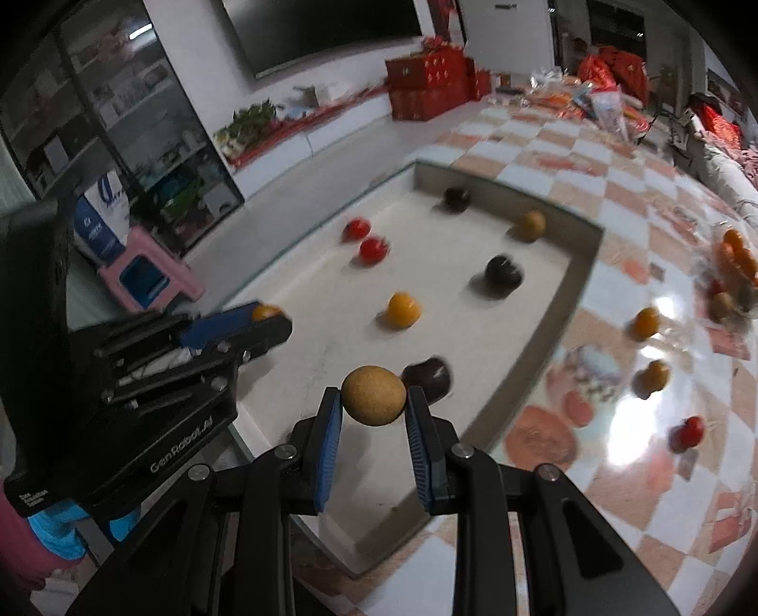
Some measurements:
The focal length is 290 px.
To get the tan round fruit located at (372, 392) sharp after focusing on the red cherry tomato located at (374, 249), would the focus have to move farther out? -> No
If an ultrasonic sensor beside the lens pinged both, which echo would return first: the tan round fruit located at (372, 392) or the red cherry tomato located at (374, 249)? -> The tan round fruit
